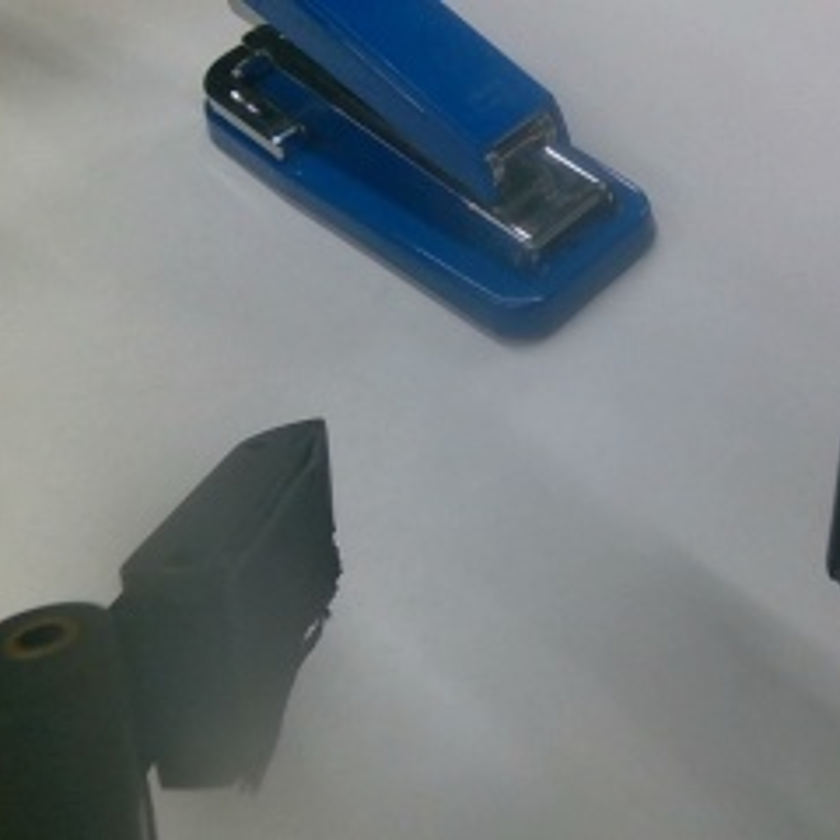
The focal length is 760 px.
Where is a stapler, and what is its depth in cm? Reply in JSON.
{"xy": [428, 148], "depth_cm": 16.2}
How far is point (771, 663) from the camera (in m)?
0.127
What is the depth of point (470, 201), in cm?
16.6
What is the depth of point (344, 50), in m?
0.161
